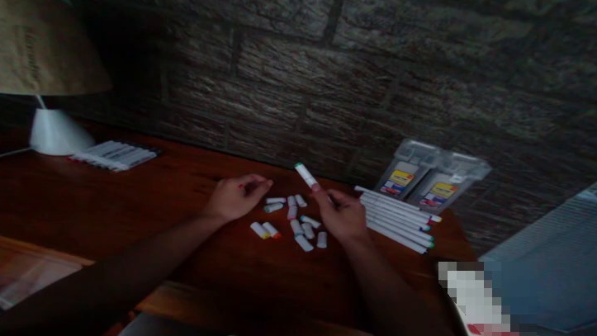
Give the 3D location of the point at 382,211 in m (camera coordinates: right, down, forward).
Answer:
(0.165, 0.113, 0.508)

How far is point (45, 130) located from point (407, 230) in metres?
0.693

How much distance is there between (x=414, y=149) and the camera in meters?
0.496

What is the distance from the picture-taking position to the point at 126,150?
21.05 inches

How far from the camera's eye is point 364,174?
0.619 m

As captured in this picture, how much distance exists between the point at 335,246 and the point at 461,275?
19.3cm

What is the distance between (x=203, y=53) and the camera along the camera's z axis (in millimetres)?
527

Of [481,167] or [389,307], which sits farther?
[481,167]

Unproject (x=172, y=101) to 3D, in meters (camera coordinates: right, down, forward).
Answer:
(-0.277, -0.194, 0.600)

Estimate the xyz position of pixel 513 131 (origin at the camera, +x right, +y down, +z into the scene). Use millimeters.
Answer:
(394, -87, 495)

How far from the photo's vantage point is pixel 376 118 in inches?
21.01

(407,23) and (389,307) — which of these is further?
(407,23)

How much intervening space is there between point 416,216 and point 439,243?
76 mm

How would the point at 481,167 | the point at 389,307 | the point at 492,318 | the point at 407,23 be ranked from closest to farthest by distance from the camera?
the point at 389,307 → the point at 492,318 → the point at 407,23 → the point at 481,167

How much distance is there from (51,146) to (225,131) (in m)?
0.316

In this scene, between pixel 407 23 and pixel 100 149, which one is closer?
pixel 407 23

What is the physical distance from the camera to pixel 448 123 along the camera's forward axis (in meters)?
0.510

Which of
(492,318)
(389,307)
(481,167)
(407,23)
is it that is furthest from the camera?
(481,167)

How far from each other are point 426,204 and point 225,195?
40.2 cm

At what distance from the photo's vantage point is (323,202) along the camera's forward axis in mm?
395

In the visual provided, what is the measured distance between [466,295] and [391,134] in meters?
0.387

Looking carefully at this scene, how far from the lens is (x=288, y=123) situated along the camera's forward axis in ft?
1.902

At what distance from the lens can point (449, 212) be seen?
576mm
